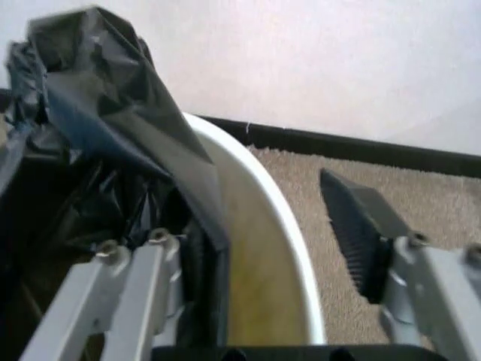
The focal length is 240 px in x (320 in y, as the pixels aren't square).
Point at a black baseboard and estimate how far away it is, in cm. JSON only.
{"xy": [301, 142], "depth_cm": 53.9}
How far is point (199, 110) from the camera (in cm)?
50.5
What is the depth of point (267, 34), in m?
0.384
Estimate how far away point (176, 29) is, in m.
0.388
